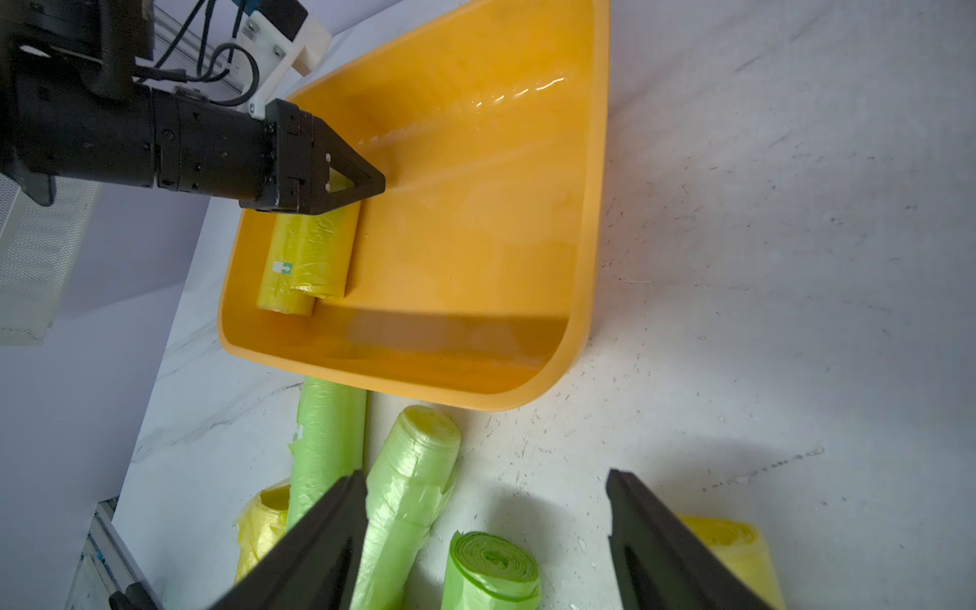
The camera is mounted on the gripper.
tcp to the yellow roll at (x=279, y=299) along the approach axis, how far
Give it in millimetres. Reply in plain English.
Looking down the gripper's axis, the fingertips are behind the yellow roll at (x=279, y=299) by 231 mm.
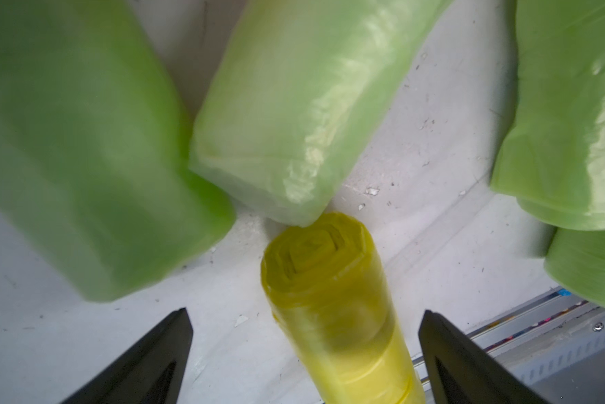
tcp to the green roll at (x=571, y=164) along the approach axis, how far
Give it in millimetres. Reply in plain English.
Looking down the gripper's axis, the fingertips are behind the green roll at (x=571, y=164) by 31 mm.
